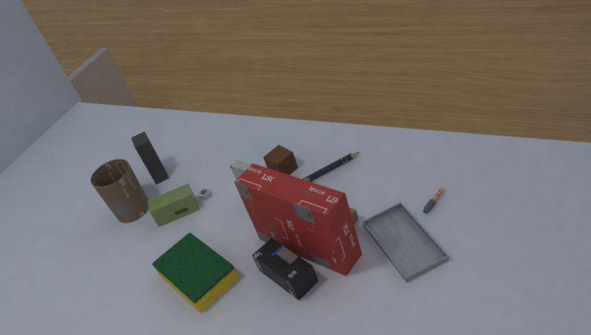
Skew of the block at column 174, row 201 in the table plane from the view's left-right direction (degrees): 18°
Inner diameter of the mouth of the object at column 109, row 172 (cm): 6.6 cm
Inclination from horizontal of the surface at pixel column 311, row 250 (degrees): 90°
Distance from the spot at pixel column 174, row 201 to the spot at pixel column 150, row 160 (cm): 11.8 cm
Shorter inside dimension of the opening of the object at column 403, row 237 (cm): 6.2 cm
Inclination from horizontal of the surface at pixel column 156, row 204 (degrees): 0°
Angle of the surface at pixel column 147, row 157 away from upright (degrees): 0°
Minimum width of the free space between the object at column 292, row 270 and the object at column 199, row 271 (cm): 3.0 cm
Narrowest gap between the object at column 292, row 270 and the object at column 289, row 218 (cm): 0.9 cm
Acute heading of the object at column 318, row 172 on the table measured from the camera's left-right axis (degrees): 26°
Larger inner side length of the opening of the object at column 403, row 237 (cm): 11.8 cm
